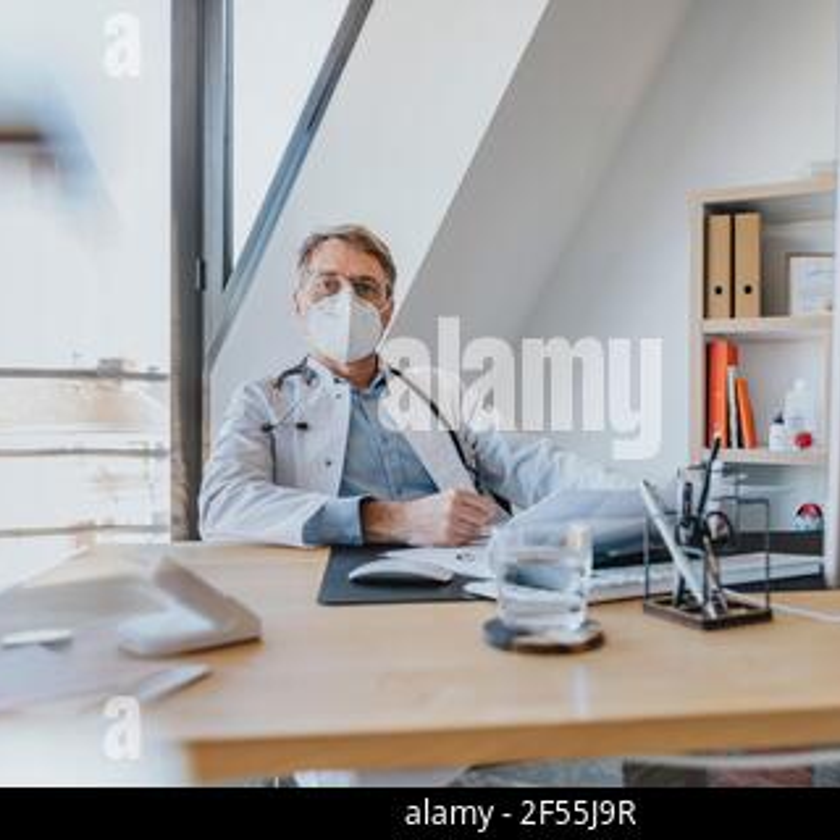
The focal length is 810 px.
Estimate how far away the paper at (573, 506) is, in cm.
102.2
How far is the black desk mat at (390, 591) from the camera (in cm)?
92.2
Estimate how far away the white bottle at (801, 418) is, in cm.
242.0
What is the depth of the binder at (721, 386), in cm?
242.6
